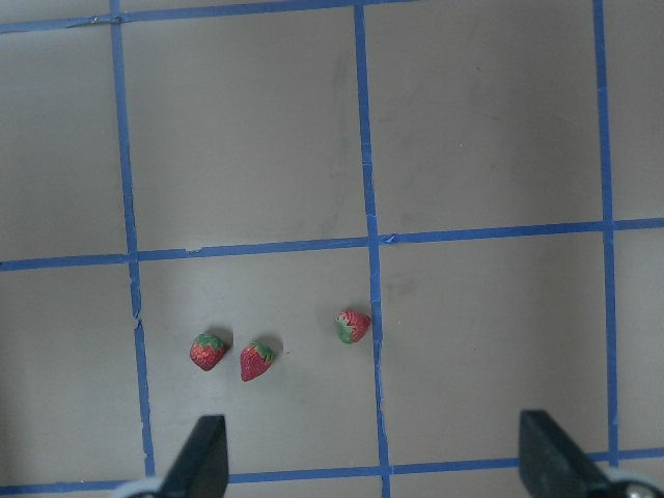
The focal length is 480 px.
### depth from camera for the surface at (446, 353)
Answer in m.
Approximately 0.492 metres.

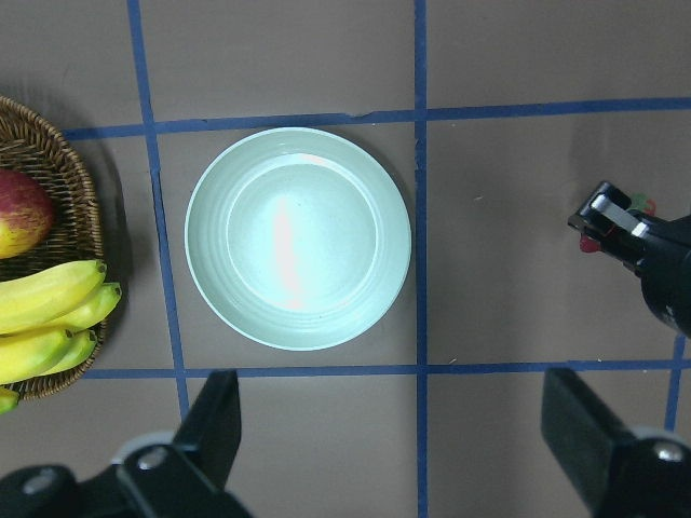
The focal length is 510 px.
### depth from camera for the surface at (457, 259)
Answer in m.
Approximately 0.460 metres.

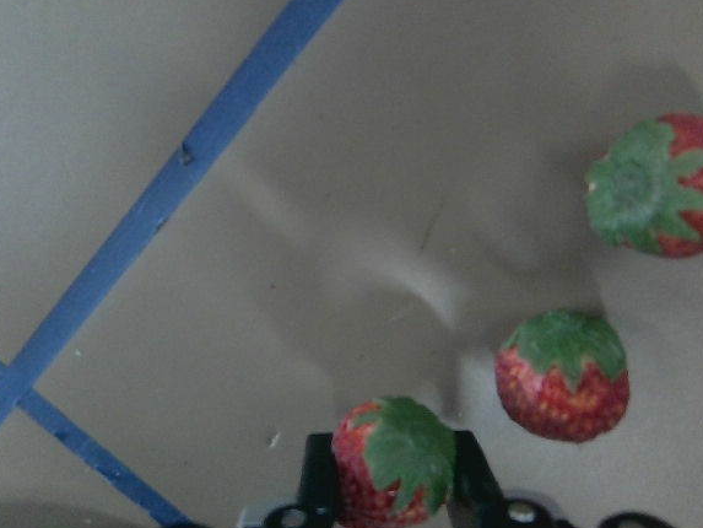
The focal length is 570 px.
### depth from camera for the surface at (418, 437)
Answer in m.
Approximately 0.137 metres.

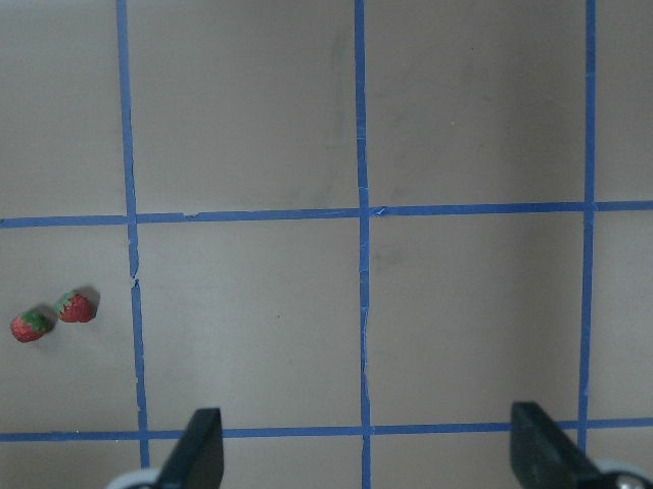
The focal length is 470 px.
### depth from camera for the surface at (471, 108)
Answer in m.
Approximately 0.488 metres.

